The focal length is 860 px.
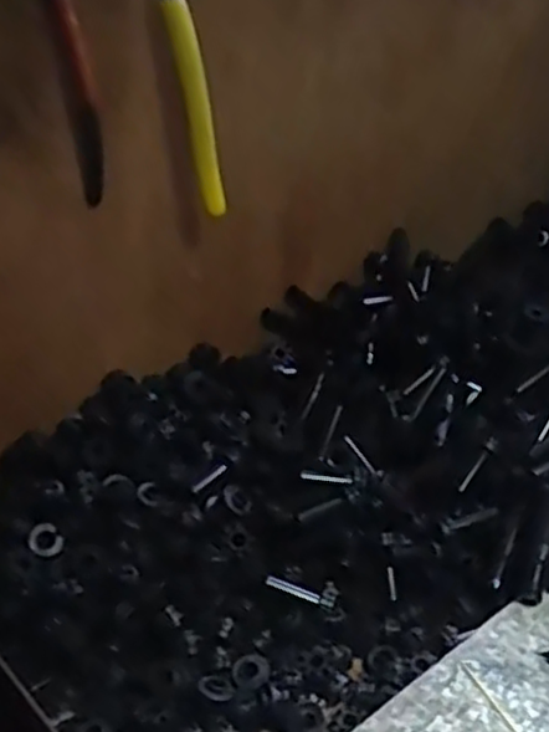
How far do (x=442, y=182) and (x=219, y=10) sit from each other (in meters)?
0.266

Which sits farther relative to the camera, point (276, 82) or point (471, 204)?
point (471, 204)

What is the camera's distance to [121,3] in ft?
1.480

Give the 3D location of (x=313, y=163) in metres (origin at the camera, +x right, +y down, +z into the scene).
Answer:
(0.027, -0.126, 0.571)

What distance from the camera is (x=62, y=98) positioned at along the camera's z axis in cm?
45.3

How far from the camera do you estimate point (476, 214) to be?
28.77 inches

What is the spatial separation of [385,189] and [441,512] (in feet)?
0.842

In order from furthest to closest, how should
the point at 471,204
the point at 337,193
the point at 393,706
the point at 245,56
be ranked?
the point at 471,204, the point at 337,193, the point at 245,56, the point at 393,706

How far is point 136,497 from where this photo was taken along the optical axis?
19.27 inches

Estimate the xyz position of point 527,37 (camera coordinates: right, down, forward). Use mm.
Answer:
(192, -244, 673)

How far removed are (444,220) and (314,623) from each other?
379 millimetres

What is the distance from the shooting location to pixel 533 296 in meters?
0.601

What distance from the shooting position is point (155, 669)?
42.8 cm

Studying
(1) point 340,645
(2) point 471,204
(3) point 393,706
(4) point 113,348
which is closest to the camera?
(3) point 393,706

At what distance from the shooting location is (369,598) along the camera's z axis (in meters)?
0.465

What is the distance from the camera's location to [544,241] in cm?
73.1

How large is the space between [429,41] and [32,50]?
0.919 ft

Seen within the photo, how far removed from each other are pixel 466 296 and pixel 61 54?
12.29 inches

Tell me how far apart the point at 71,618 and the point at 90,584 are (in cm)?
2.7

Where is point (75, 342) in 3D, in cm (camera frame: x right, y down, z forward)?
(-11.4, -1.1, 52.6)

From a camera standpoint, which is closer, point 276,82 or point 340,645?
point 340,645

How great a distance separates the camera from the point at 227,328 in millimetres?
584
